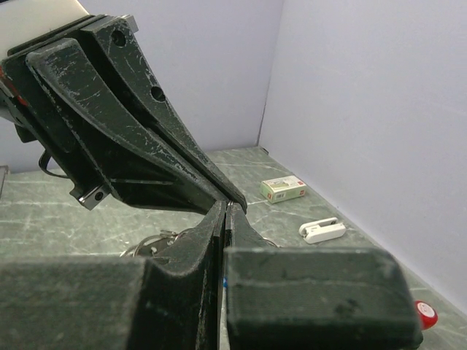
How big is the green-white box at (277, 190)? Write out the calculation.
Actual span ≈ 12.1 cm
Edges: (261, 193), (305, 185)
Span in pixels = √((305 − 261)² + (193 − 185)²) = 45 px
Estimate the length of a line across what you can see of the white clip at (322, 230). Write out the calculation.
Actual span ≈ 4.4 cm
Edges: (320, 220), (325, 240)
Span in pixels = √((325 − 320)² + (240 − 220)²) = 21 px
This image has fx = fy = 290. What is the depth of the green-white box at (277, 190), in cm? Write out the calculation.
Distance = focal length × actual span / span in pixels = 290 × 12.1 / 45 = 78.0 cm
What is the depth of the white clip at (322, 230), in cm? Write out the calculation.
Distance = focal length × actual span / span in pixels = 290 × 4.4 / 21 = 60.8 cm
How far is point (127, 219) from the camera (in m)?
0.596
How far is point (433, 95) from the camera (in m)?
0.524
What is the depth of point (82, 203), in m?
0.177
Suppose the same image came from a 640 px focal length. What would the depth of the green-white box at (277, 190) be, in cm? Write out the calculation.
Distance = focal length × actual span / span in pixels = 640 × 12.1 / 45 = 172.1 cm
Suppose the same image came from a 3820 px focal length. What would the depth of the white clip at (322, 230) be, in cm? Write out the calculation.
Distance = focal length × actual span / span in pixels = 3820 × 4.4 / 21 = 800.4 cm
